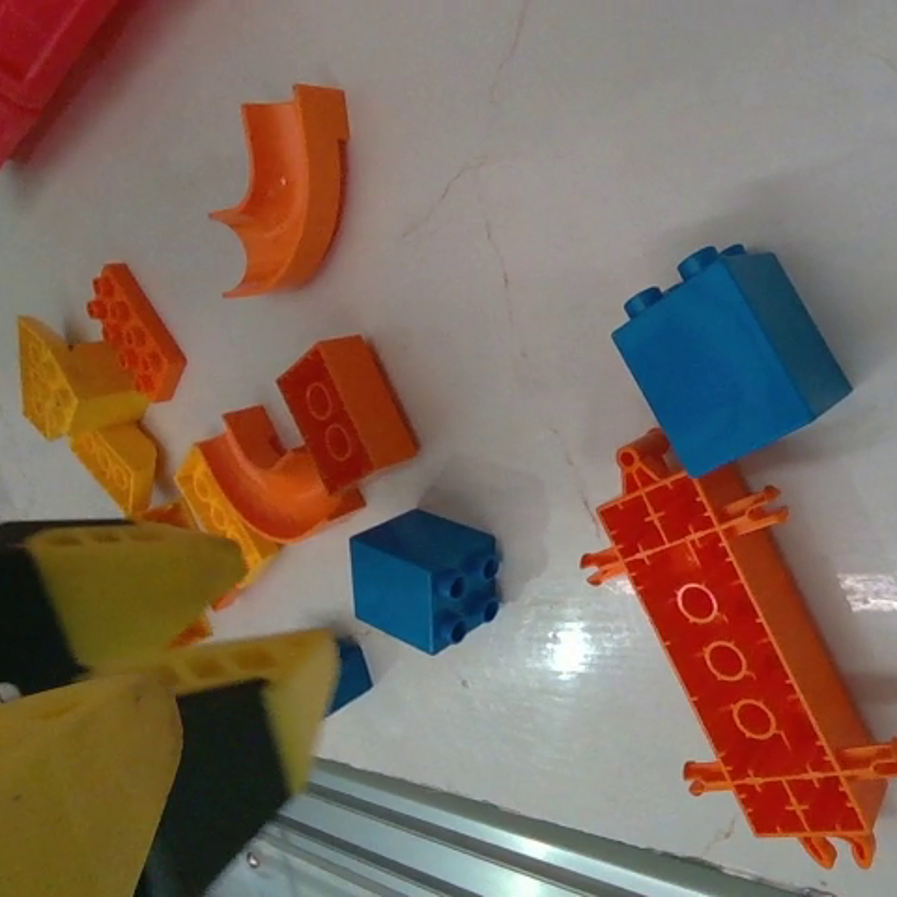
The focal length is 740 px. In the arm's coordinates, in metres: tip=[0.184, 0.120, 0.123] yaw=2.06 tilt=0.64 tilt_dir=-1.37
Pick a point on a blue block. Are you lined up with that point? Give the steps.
Blue block: pixel (727, 355)
Where the gripper would land if lowered straight down: (782, 499)
Offset right in the picture ≈ -0.010 m
Offset up in the picture ≈ 0.034 m
Picture right, in the arm's axes = (cos(yaw), sin(yaw)) = (cos(2.06), sin(2.06)) = (-0.470, 0.883)
Picture up, in the arm's axes = (-sin(yaw), cos(yaw)) = (-0.883, -0.470)
Move = offset right · picture right + offset up · picture up = -0.010 · (-0.470, 0.883) + 0.034 · (-0.883, -0.470) = (-0.025, -0.025) m
Goal = tip + move = (0.184, 0.120) + (-0.025, -0.025) = (0.159, 0.095) m
Distance to move = √((-0.025)² + (-0.025)²) = 0.035 m
Lined up (within 0.02 m)? 0.035 ≥ 0.02, so no
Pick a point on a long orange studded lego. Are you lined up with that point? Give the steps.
Long orange studded lego: pixel (802, 765)
Where the gripper would land if lowered straight down: (782, 499)
Offset right in the picture ≈ 0.013 m
Offset up in the picture ≈ -0.065 m
Picture right, in the arm's axes = (cos(yaw), sin(yaw)) = (cos(2.06), sin(2.06)) = (-0.470, 0.883)
Picture up, in the arm's axes = (-sin(yaw), cos(yaw)) = (-0.883, -0.470)
Move = offset right · picture right + offset up · picture up = 0.013 · (-0.470, 0.883) + (-0.065) · (-0.883, -0.470) = (0.051, 0.042) m
Goal = tip + move = (0.184, 0.120) + (0.051, 0.042) = (0.235, 0.162) m
Distance to move = √(0.051² + 0.042²) = 0.066 m
Lined up (within 0.02 m)? 0.066 ≥ 0.02, so no
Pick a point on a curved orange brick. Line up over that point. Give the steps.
Curved orange brick: pixel (286, 215)
Where the gripper would land if lowered straight down: (782, 499)
Offset right in the picture ≈ -0.183 m
Offset up in the picture ≈ 0.062 m
Picture right, in the arm's axes = (cos(yaw), sin(yaw)) = (cos(2.06), sin(2.06)) = (-0.470, 0.883)
Picture up, in the arm's axes = (-sin(yaw), cos(yaw)) = (-0.883, -0.470)
Move = offset right · picture right + offset up · picture up = -0.183 · (-0.470, 0.883) + 0.062 · (-0.883, -0.470) = (0.031, -0.191) m
Goal = tip + move = (0.184, 0.120) + (0.031, -0.191) = (0.215, -0.071) m
Distance to move = √(0.031² + (-0.191)²) = 0.193 m
Lined up to begin with (within 0.02 m)? 0.193 ≥ 0.02, so no
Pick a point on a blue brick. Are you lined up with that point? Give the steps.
Blue brick: pixel (354, 668)
Where the gripper would land if lowered straight down: (782, 499)
Offset right in the picture ≈ -0.174 m
Offset up in the picture ≈ -0.121 m
Picture right, in the arm's axes = (cos(yaw), sin(yaw)) = (cos(2.06), sin(2.06)) = (-0.470, 0.883)
Picture up, in the arm's axes = (-sin(yaw), cos(yaw)) = (-0.883, -0.470)
Move = offset right · picture right + offset up · picture up = -0.174 · (-0.470, 0.883) + (-0.121) · (-0.883, -0.470) = (0.189, -0.097) m
Goal = tip + move = (0.184, 0.120) + (0.189, -0.097) = (0.373, 0.023) m
Distance to move = √(0.189² + (-0.097)²) = 0.212 m
Lined up (within 0.02 m)? 0.212 ≥ 0.02, so no
